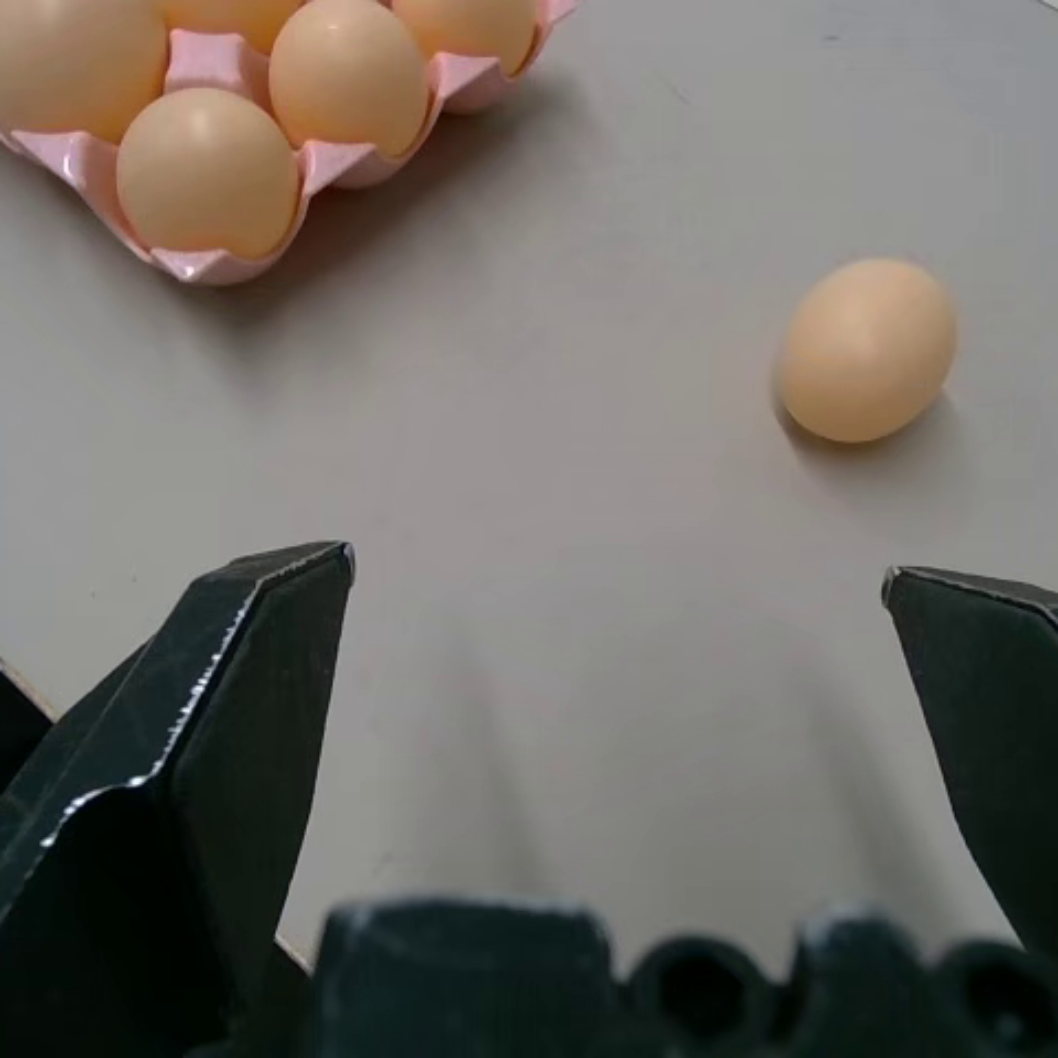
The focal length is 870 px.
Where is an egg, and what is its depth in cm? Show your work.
Position in the image: (871, 340)
Edge pixels: (839, 442), (899, 260)
Span in pixels = √((899 - 839)² + (442 - 260)²) = 192 px
True span ≈ 4.3 cm
Depth = focal length × true span / span in pixels = 870 × 4.3 / 192 = 19.5 cm
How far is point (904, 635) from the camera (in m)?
0.10
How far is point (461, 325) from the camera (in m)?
0.22
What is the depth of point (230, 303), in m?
0.21
